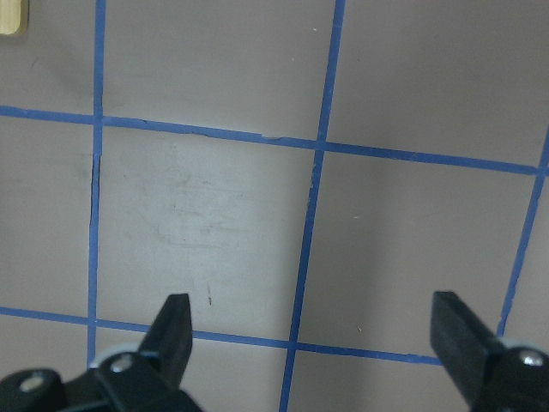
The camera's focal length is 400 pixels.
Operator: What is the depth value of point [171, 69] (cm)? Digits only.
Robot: 41.6
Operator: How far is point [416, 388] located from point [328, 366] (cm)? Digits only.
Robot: 11.2
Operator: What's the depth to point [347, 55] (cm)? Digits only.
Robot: 41.0
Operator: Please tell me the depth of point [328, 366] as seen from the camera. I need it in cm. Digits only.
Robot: 48.1
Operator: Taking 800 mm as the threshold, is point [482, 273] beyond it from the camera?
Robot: no
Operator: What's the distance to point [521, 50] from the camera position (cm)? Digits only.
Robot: 40.6
